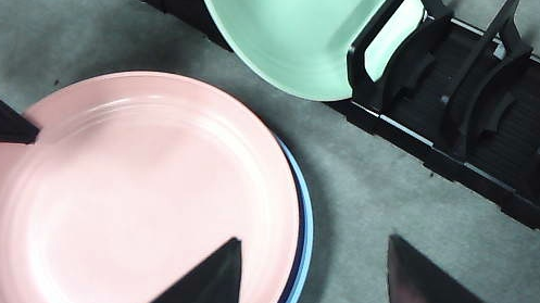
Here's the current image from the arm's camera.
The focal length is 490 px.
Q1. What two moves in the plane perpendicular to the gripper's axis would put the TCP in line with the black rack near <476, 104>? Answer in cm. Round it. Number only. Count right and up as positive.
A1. [+11, -3]

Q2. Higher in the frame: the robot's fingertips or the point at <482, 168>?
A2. the point at <482, 168>

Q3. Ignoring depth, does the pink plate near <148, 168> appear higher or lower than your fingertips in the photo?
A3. higher

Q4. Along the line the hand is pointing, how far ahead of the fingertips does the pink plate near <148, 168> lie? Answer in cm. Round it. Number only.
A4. 21

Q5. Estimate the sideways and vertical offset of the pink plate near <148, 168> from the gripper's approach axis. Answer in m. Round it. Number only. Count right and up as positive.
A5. [-0.12, -0.08]

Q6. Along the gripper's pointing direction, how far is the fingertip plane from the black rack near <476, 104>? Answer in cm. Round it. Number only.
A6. 21

